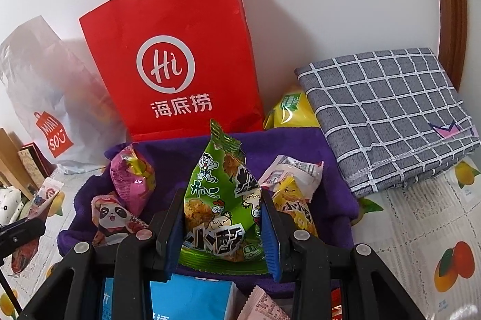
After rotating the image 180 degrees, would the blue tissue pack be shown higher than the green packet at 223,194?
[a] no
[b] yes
[b]
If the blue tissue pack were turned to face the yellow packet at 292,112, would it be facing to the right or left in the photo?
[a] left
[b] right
[b]
